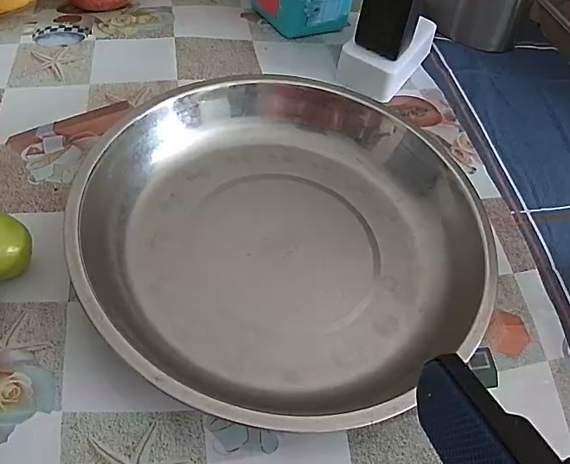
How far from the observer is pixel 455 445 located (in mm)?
95

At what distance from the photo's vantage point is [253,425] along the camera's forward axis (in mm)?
206

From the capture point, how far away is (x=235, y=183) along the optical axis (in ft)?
1.078

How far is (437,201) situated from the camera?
32.3cm

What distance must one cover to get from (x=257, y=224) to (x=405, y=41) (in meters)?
0.194

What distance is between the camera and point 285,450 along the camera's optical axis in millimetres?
232

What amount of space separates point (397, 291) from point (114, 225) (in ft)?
0.533

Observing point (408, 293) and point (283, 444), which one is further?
point (408, 293)

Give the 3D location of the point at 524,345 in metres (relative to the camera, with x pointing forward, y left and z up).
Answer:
(0.286, -0.143, -0.067)

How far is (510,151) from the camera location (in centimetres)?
39.4

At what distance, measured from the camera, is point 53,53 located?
0.382 meters

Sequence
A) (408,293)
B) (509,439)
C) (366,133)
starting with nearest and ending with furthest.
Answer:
(509,439) → (408,293) → (366,133)

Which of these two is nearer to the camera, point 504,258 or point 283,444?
point 283,444

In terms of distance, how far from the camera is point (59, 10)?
431mm

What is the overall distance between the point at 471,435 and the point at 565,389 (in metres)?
0.232

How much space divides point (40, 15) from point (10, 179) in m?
0.216

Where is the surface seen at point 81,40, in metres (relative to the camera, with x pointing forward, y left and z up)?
(0.398, 0.166, 0.161)

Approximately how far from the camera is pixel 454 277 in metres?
0.293

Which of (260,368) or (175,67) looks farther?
(175,67)

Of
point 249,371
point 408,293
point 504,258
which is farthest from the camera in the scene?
point 504,258

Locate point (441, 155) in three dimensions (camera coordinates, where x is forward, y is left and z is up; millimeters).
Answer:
(326, -101, 47)

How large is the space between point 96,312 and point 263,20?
332 mm

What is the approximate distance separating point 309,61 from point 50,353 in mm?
305
